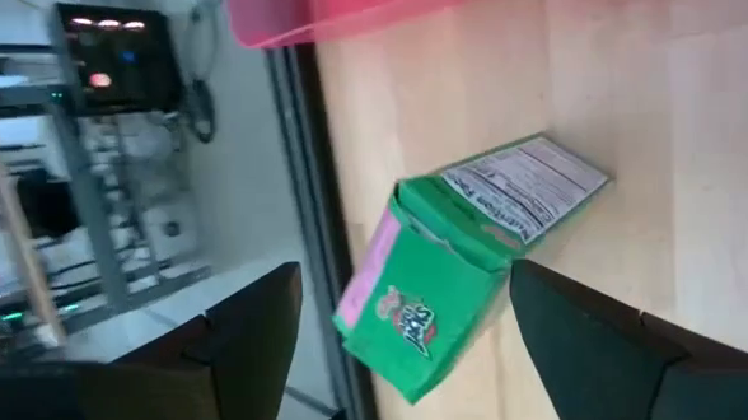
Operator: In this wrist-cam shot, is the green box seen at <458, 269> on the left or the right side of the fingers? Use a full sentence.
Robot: With the gripper as reference, the green box seen at <458, 269> sits to the right.
